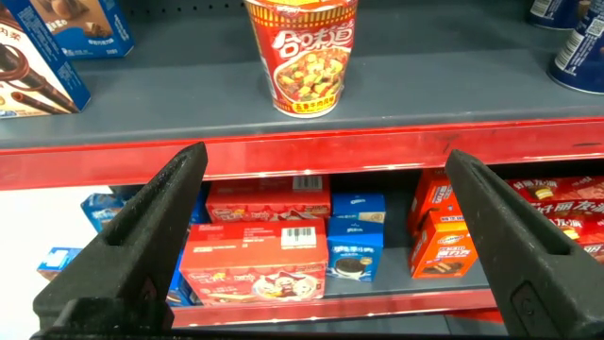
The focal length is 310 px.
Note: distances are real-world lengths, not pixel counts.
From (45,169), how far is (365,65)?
345 mm

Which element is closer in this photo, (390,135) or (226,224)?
(390,135)

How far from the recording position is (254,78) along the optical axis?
1.131ft

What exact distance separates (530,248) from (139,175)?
0.307 metres

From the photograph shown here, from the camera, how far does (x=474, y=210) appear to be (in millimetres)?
108

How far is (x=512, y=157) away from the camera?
10.67 inches

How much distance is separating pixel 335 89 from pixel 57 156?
0.262 meters

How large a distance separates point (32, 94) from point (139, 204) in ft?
0.981

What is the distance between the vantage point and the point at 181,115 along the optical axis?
11.85 inches

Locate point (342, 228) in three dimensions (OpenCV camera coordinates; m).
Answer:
(0.069, 0.093, 0.536)

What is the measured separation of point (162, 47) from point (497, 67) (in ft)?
1.358

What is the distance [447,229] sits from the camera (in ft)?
1.602

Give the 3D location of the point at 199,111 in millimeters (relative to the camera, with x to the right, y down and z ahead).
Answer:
(-102, -62, 305)

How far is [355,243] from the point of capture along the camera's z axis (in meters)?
0.520

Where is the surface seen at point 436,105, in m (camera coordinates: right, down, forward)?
(0.132, -0.068, 0.304)

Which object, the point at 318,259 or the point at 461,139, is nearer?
the point at 461,139

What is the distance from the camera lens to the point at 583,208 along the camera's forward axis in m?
0.486

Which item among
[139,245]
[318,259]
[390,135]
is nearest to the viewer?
[139,245]

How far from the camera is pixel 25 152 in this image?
27.6cm

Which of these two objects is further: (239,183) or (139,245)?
(239,183)

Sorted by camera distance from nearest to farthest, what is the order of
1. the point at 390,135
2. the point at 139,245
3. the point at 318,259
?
the point at 139,245 < the point at 390,135 < the point at 318,259

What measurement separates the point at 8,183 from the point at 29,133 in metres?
0.055

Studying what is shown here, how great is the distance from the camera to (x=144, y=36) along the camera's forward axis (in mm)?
432
